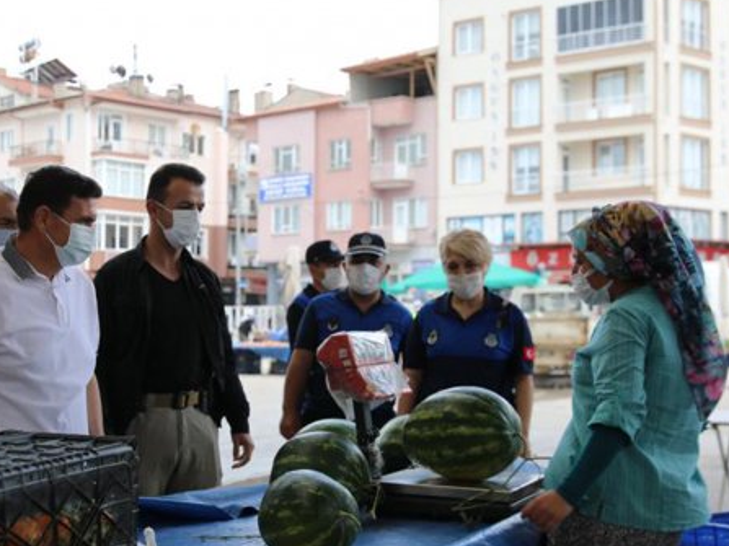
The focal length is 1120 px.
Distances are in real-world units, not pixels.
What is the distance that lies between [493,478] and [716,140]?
40.8 meters

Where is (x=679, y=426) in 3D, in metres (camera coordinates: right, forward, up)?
(0.92, 3.34, -0.45)

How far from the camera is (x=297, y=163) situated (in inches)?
1920

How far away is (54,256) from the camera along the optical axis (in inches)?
136

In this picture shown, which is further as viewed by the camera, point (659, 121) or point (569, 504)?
point (659, 121)

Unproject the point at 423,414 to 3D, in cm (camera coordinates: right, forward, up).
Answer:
(19, 363, -46)

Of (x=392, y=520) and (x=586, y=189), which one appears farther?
(x=586, y=189)

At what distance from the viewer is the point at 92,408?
3.68 meters

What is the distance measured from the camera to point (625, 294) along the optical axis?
133 inches

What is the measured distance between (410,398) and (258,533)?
7.78ft

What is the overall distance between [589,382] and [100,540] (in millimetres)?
1767

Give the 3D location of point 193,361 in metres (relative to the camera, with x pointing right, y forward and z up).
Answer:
(-0.69, 4.46, -0.35)

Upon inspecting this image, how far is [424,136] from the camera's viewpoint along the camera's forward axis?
45.9 m

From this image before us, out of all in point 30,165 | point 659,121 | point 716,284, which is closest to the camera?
point 716,284

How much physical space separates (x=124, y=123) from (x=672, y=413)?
5013cm

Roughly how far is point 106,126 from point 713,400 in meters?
49.9

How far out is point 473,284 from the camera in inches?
207

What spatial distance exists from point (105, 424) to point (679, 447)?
2.22 m

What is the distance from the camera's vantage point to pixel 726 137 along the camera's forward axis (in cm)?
4248

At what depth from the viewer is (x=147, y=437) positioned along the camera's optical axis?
434 cm

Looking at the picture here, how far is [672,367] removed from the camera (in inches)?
130

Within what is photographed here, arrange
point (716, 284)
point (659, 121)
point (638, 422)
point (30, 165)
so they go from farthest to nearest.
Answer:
point (30, 165), point (659, 121), point (716, 284), point (638, 422)
